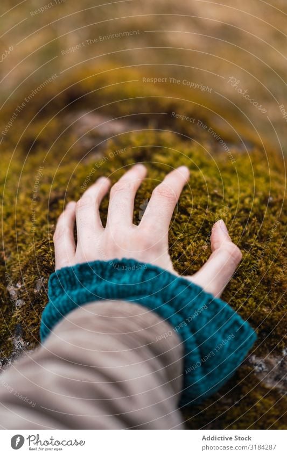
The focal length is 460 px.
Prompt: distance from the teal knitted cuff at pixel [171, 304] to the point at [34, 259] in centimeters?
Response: 11.4

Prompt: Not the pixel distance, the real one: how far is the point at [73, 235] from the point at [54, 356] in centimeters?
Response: 10.6

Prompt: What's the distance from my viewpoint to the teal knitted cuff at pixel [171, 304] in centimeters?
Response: 27.5

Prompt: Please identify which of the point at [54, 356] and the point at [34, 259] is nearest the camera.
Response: point at [54, 356]

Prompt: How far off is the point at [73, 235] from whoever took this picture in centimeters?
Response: 32.8

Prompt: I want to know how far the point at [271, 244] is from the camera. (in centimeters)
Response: 32.2

